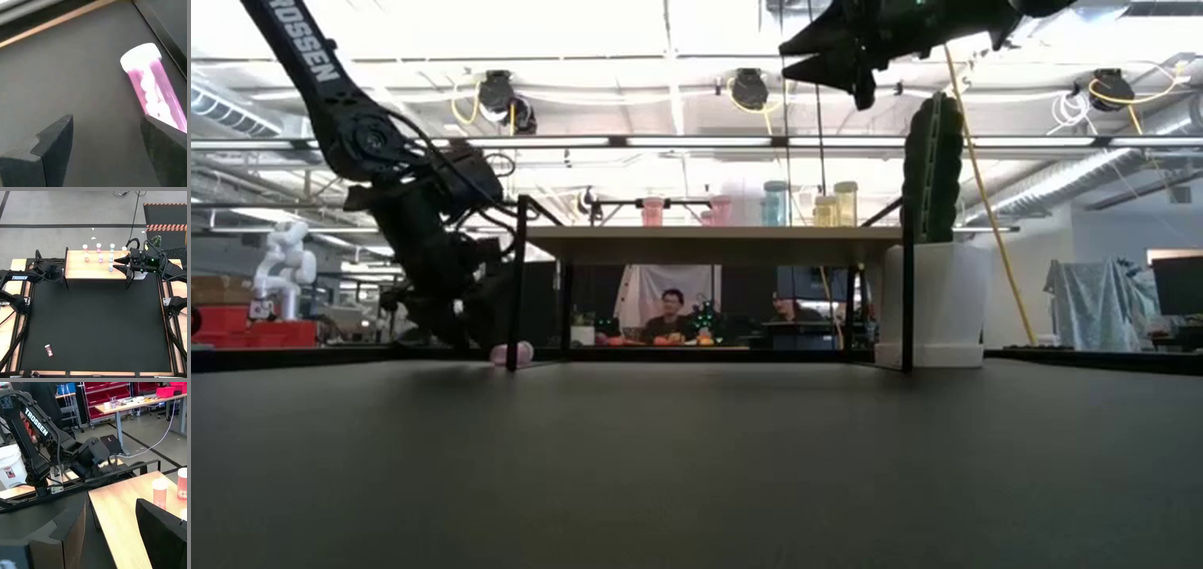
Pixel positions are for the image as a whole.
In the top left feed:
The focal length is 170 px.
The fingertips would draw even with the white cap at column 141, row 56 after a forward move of 2.4 cm.
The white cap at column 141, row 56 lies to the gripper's right.
